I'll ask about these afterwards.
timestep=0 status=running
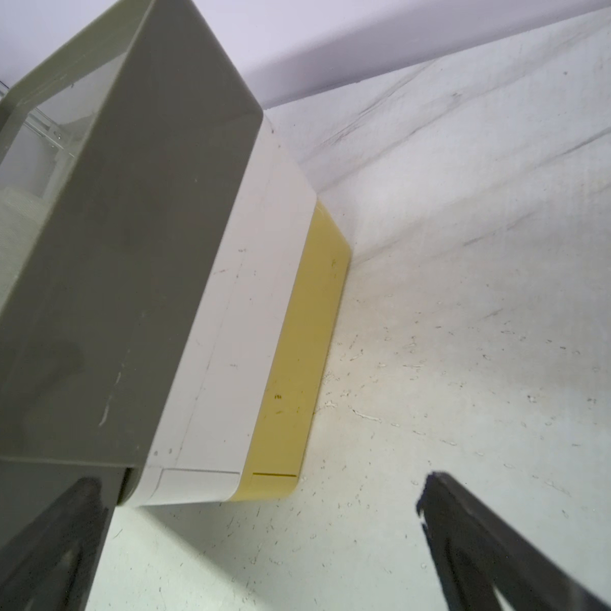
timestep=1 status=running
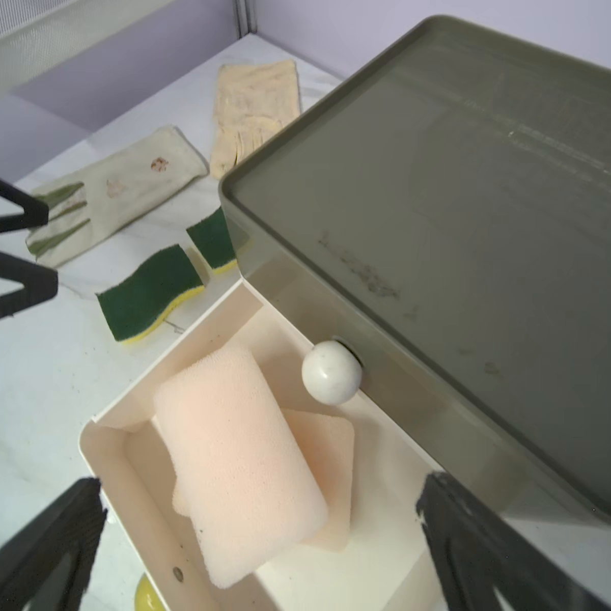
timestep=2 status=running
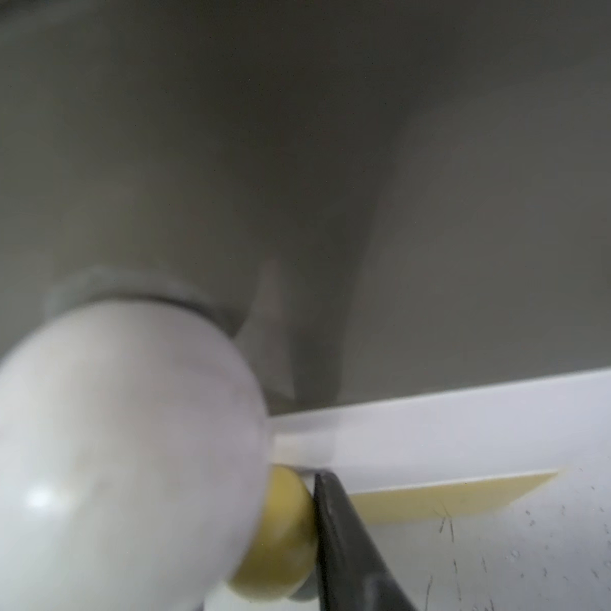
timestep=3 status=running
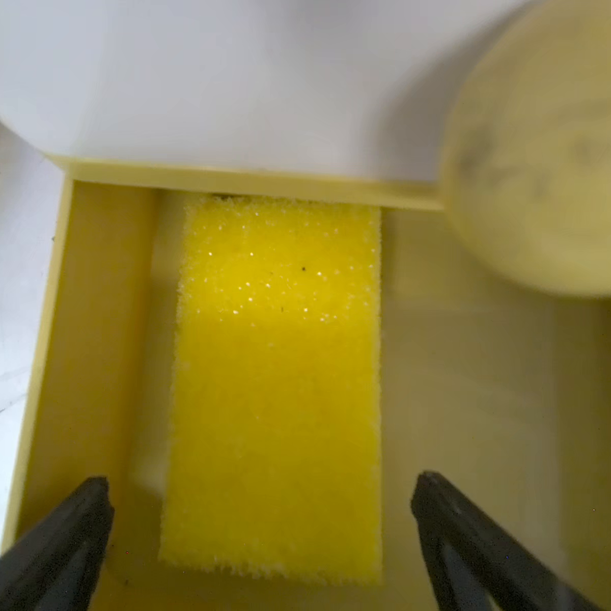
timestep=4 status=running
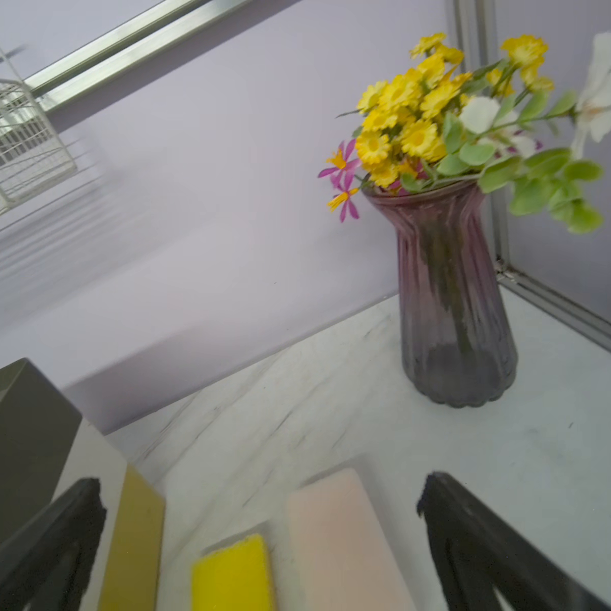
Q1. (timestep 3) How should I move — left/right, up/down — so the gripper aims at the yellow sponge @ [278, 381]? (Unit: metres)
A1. right by 0.006; up by 0.015

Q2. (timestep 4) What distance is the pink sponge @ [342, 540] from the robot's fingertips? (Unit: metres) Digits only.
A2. 0.224

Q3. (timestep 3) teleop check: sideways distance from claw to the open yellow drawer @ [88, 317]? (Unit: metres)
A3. left by 0.052

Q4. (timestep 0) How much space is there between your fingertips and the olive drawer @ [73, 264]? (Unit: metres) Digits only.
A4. 0.088

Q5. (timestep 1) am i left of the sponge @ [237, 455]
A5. nope

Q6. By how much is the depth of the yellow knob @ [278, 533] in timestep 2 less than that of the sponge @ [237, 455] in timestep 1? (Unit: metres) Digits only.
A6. 0.121

